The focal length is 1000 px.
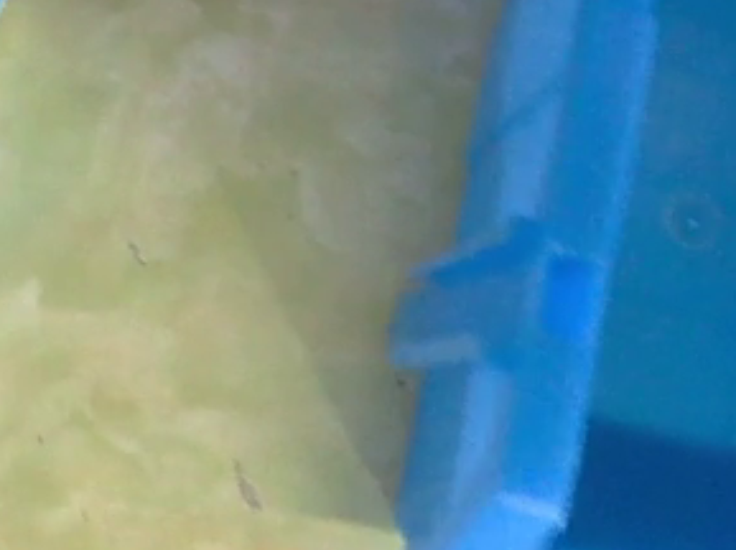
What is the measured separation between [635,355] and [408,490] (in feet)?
0.226

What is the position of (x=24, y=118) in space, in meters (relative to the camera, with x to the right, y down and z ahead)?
(-0.082, -0.038, 0.243)

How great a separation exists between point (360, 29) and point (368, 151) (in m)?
0.033

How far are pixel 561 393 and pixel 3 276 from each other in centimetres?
14.7

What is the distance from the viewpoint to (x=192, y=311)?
246mm

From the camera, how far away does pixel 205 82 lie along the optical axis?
0.825 feet

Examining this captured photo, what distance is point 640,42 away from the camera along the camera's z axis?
0.510ft

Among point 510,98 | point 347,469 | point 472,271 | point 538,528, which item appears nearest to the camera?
point 538,528

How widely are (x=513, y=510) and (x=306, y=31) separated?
154 millimetres

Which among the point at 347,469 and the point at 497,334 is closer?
the point at 497,334

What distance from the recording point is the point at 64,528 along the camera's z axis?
23.7cm

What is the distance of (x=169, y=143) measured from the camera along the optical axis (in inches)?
9.79

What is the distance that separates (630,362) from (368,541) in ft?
0.266

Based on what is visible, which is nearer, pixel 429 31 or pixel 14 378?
pixel 14 378

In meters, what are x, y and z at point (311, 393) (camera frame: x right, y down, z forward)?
(-0.013, 0.029, 0.249)

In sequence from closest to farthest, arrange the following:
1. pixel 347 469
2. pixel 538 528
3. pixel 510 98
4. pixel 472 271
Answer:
pixel 538 528 < pixel 472 271 < pixel 510 98 < pixel 347 469

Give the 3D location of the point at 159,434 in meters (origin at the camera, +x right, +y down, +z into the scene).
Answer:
(-0.049, 0.037, 0.242)

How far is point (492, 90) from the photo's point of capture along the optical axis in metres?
0.252

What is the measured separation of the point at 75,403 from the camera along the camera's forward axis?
0.240 metres

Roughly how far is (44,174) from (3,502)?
0.248 feet

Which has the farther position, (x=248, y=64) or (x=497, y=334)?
(x=248, y=64)

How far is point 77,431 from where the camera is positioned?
239mm

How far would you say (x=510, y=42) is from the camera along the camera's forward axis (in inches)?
9.70
